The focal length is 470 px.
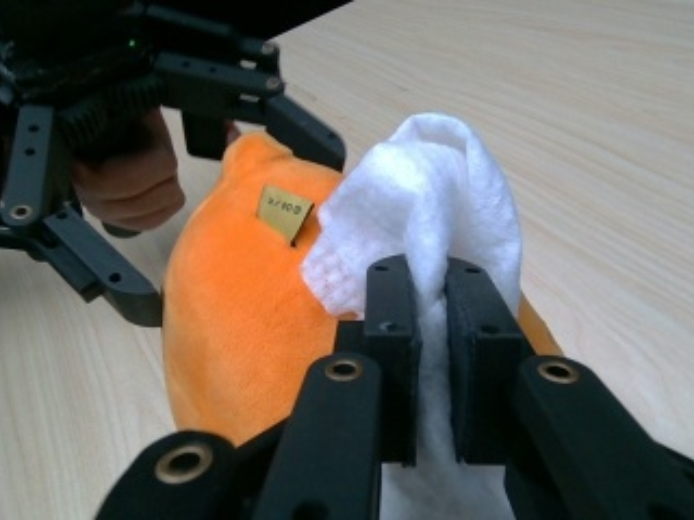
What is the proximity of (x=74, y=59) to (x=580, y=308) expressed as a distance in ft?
0.760

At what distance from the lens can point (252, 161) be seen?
15.5 cm

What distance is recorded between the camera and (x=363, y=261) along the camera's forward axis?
110mm

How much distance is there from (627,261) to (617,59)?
21.3cm

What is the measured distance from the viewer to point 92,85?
17.8 cm

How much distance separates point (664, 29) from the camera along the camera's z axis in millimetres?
365

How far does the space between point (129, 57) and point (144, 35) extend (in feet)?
0.046

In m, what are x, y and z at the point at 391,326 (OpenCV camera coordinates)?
(0.007, 0.011, 0.077)

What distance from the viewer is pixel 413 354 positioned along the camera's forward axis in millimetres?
74

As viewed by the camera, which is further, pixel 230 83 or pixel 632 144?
pixel 632 144

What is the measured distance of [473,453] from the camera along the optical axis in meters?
0.078

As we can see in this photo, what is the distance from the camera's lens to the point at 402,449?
0.077 meters

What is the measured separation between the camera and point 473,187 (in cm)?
12.1

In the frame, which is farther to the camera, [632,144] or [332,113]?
[332,113]

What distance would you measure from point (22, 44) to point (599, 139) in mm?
299

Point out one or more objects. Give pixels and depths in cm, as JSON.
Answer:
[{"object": "white wet wipe", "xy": [426, 215], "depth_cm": 9.8}, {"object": "small yellow tag", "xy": [285, 213], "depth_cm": 12.6}]

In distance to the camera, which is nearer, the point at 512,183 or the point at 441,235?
the point at 441,235

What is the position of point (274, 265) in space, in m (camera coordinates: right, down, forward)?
(-0.018, 0.001, 0.118)
